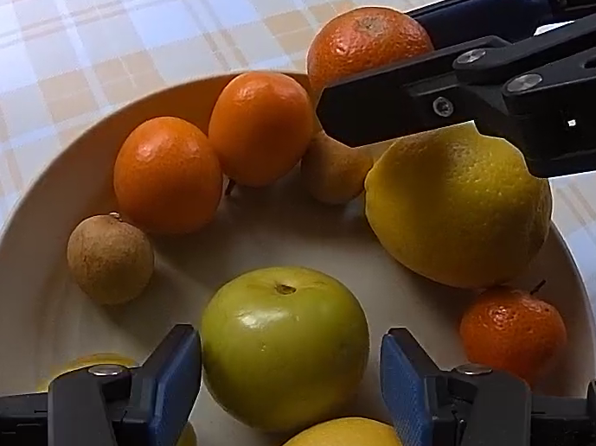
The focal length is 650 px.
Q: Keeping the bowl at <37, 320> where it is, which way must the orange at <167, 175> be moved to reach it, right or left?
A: left
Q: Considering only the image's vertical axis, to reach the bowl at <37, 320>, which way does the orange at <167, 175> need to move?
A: down
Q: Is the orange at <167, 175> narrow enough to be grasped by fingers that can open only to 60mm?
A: Yes.
